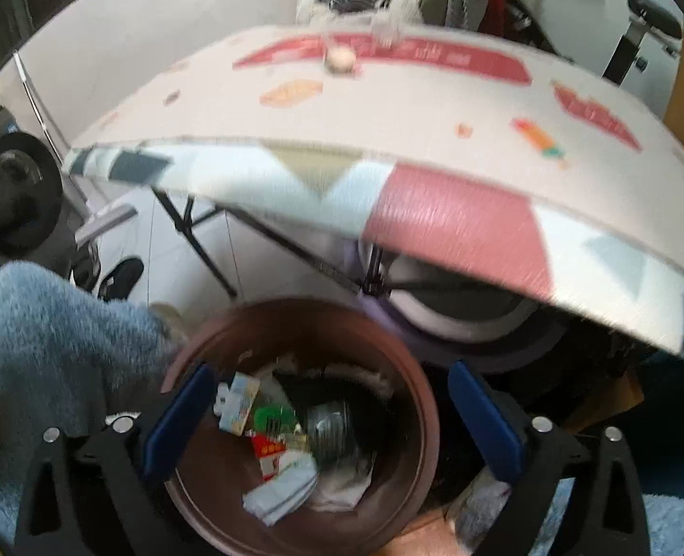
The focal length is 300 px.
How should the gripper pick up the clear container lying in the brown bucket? Grip it gently around its sides so it doesn't get crushed or slip.
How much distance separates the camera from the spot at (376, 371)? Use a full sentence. The image puts the spot at (376, 371) at a depth of 297 mm.
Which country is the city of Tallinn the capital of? Estonia
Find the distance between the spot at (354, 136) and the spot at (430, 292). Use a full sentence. The direct distance between the spot at (354, 136) and the spot at (430, 292) works out to 295 mm.
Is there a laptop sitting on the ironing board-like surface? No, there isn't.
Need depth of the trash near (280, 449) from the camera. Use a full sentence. The depth of the trash near (280, 449) is 317 mm.
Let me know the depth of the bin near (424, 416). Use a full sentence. In camera coordinates, the bin near (424, 416) has a depth of 212 mm.
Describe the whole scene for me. A gripper with blue pads is held above a round brown bin containing wrappers, crumpled paper and a clear container. Behind it is a folding table with a patterned cover and black legs, standing on a pale tiled floor. Blue fuzzy fabric is visible at the left, along with a dark shoe on the floor.
